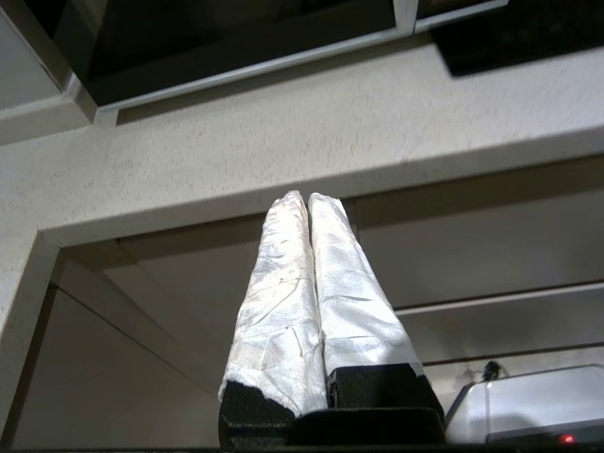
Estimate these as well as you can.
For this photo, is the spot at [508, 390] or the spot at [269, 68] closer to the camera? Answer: spot at [269, 68]
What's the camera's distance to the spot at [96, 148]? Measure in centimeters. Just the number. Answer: 48.0
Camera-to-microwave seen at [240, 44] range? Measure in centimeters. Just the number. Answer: 45.1
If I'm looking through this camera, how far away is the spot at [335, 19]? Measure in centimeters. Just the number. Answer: 44.2
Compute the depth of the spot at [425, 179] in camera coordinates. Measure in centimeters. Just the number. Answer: 41.5
